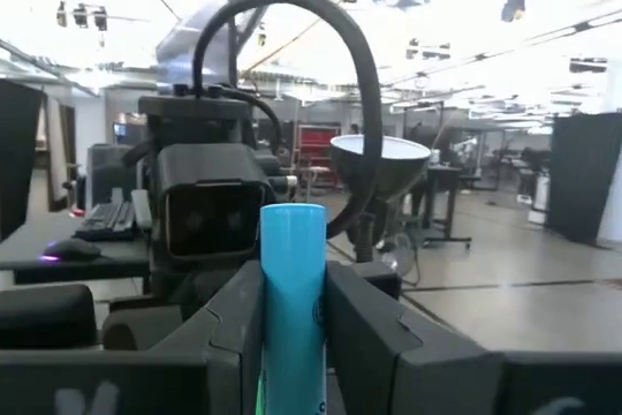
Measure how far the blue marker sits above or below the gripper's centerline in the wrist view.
Up 2.0 cm.

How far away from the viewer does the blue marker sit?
About 9.5 cm.

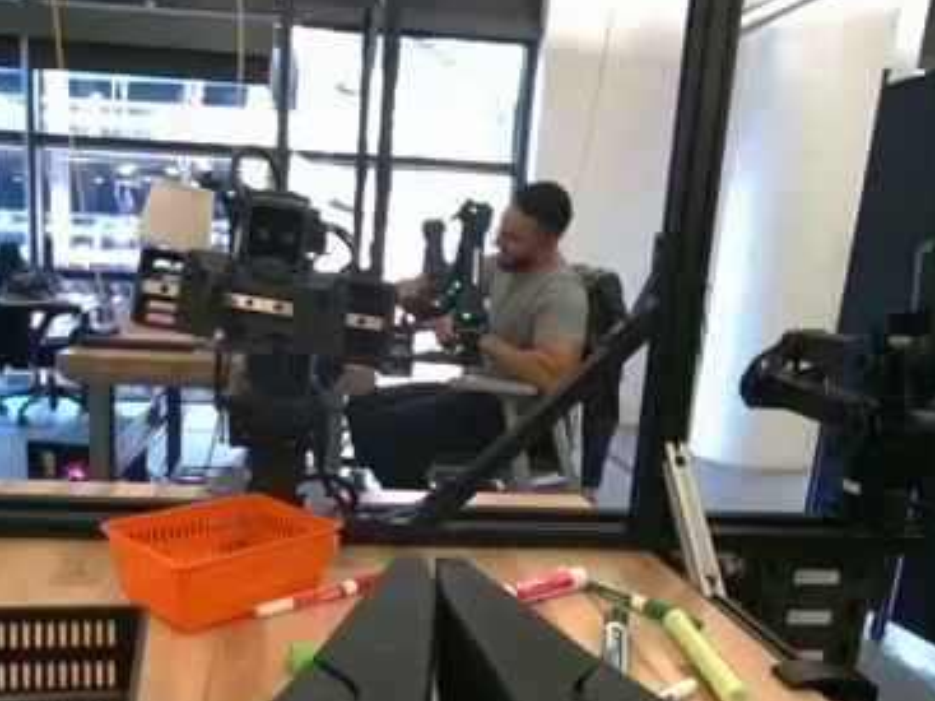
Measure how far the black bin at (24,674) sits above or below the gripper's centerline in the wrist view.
Down 22.9 cm.

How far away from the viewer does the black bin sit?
About 48.0 cm.

